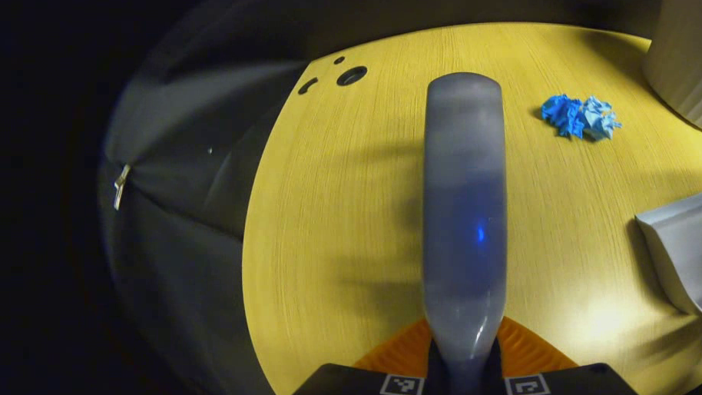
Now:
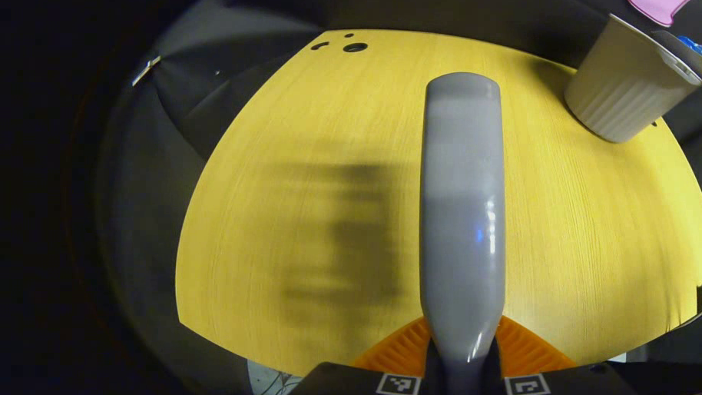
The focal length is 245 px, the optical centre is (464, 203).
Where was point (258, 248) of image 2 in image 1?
hidden
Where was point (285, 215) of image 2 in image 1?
hidden
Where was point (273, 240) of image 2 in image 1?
hidden
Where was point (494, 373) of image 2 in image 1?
on the gripper
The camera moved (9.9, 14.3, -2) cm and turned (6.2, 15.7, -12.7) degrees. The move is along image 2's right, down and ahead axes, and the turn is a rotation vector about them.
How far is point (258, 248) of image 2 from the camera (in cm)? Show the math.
In image 1: hidden, so can't triangulate
Depth by eye ≈ 19.1 cm
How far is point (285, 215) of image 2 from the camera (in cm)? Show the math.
In image 1: hidden, so can't triangulate
Depth by eye ≈ 21.6 cm
